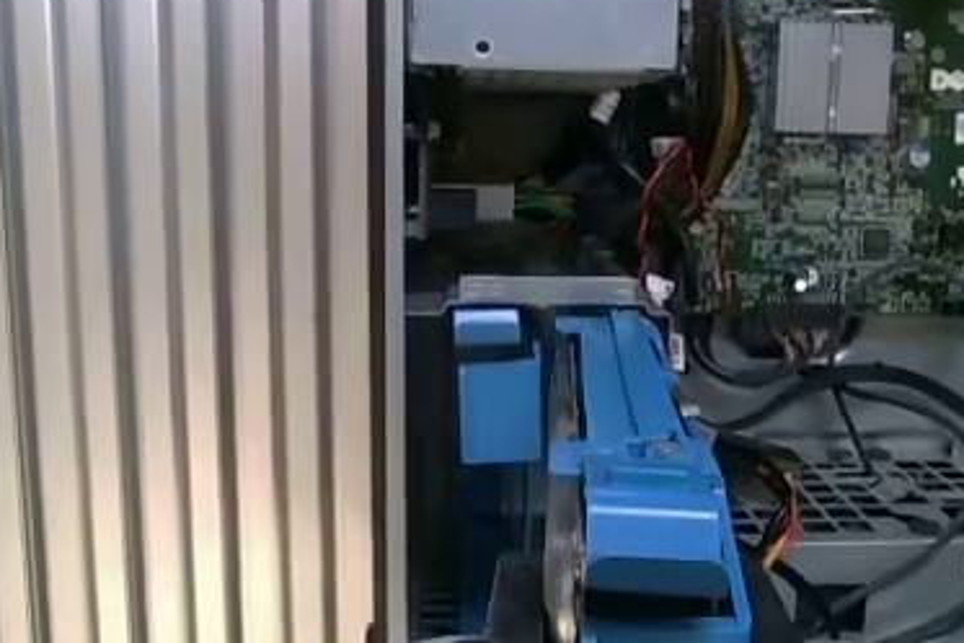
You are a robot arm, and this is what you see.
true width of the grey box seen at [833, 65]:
44 mm
